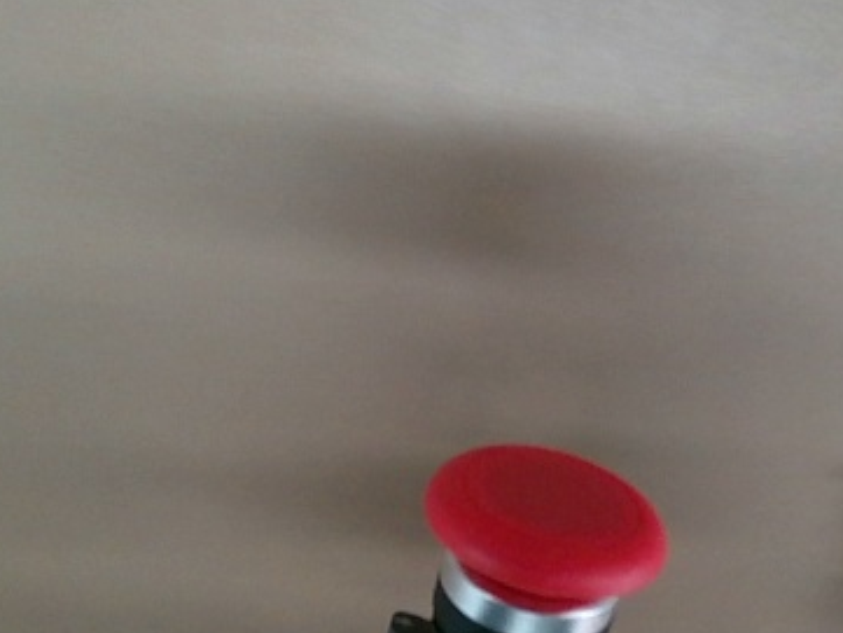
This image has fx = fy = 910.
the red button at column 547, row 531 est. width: 3.7 centimeters
